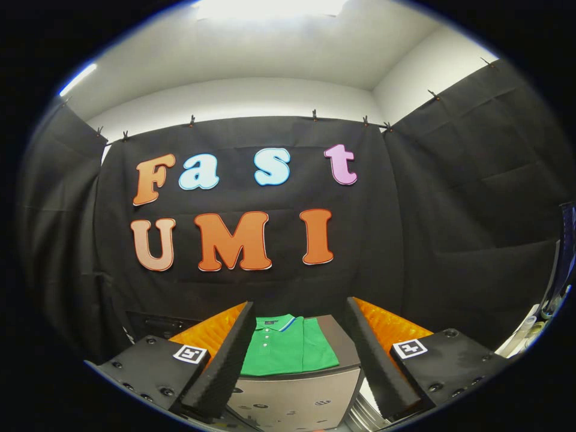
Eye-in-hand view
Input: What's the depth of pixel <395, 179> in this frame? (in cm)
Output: Its depth is about 134.9 centimetres.
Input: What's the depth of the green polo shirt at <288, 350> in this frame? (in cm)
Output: Its depth is about 38.6 centimetres.
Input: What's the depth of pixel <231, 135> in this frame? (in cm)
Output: Its depth is about 123.9 centimetres.
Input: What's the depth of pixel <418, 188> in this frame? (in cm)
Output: Its depth is about 114.7 centimetres.
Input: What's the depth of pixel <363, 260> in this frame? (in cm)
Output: Its depth is about 114.4 centimetres.
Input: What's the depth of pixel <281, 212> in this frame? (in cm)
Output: Its depth is about 112.3 centimetres.
